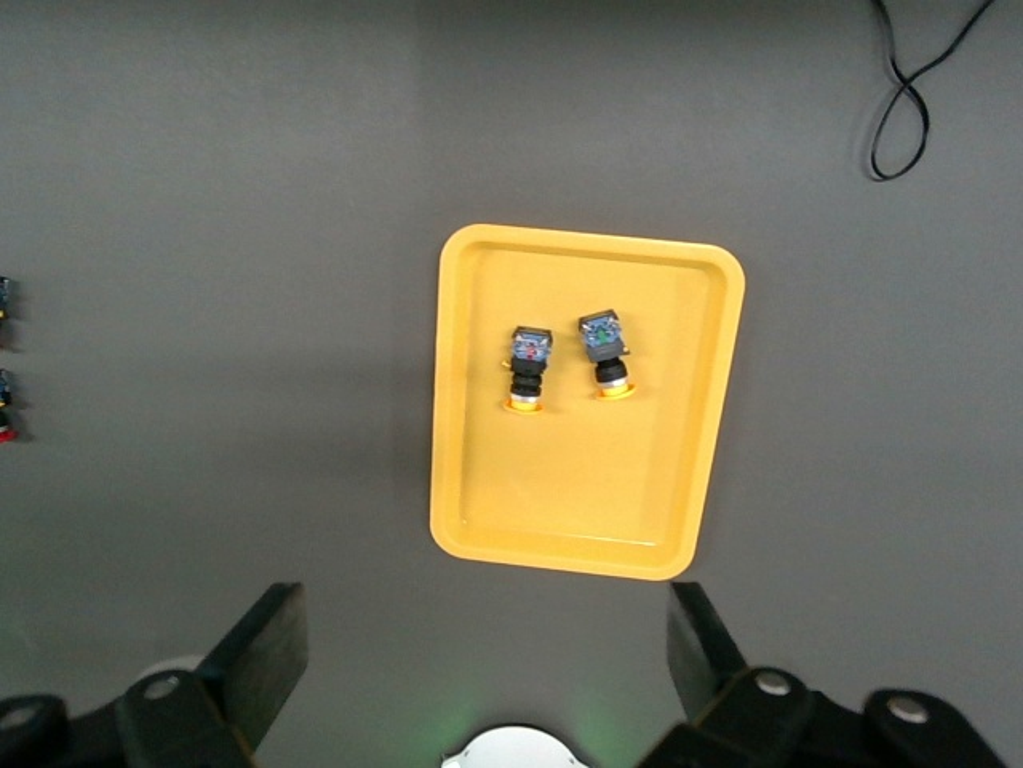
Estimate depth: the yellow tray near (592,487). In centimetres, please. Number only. 62.8
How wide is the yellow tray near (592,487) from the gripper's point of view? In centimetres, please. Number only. 26.5
